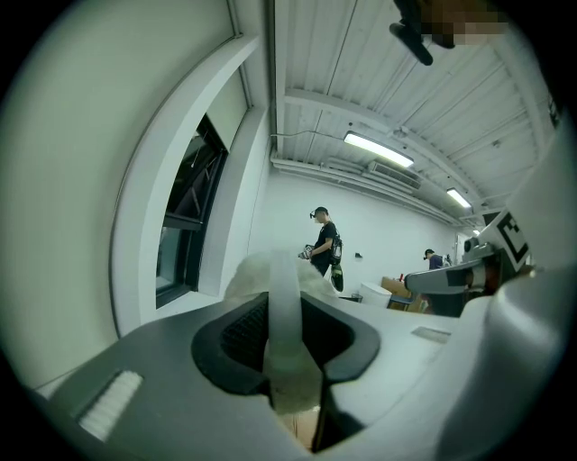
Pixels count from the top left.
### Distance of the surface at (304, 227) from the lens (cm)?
Around 278.3 centimeters.

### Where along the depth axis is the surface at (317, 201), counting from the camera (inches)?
Around 112.3 inches.

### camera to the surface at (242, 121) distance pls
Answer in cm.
Around 127.2 centimeters.

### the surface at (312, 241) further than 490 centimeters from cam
No.

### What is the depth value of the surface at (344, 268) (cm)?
Around 276.5 centimeters.

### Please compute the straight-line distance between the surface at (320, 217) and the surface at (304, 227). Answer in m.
Around 0.778 meters.

